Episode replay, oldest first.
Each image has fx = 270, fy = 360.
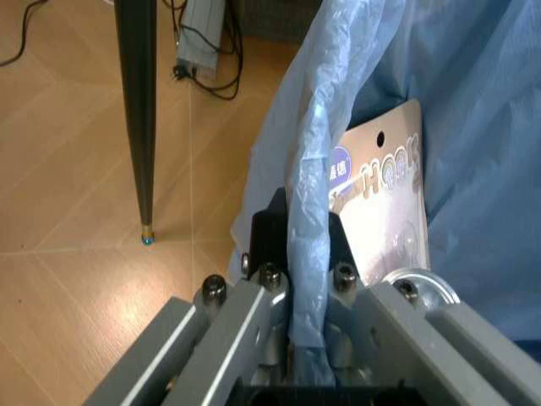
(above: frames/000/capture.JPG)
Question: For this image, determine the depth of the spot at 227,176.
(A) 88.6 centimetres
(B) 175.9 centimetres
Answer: (A)

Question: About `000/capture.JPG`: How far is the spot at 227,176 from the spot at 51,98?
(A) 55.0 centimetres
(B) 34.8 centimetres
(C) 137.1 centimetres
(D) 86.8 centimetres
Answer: (A)

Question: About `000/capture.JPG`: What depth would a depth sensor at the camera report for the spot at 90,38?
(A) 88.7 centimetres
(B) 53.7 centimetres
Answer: (A)

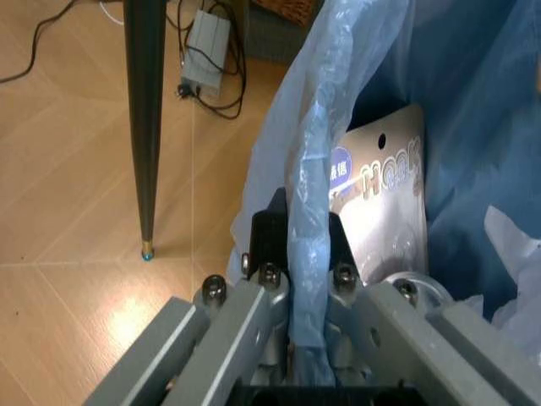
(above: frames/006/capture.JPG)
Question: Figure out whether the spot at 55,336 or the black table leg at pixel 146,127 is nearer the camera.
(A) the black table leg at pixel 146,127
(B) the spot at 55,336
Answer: (A)

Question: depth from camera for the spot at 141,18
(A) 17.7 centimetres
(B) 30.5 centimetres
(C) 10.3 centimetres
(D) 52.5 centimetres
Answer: (B)

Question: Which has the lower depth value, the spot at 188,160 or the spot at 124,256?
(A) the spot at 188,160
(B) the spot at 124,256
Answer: (B)

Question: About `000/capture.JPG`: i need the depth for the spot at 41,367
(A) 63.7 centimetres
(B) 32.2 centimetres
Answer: (A)

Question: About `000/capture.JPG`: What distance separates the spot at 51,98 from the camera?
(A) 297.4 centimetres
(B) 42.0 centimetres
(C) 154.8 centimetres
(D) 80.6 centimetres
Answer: (D)

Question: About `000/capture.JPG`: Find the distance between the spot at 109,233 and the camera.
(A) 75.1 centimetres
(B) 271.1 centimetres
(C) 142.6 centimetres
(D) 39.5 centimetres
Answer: (A)

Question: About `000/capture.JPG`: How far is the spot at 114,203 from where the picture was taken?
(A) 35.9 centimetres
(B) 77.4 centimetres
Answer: (B)

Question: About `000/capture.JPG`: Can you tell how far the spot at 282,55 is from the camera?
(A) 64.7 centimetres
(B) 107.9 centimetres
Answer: (B)

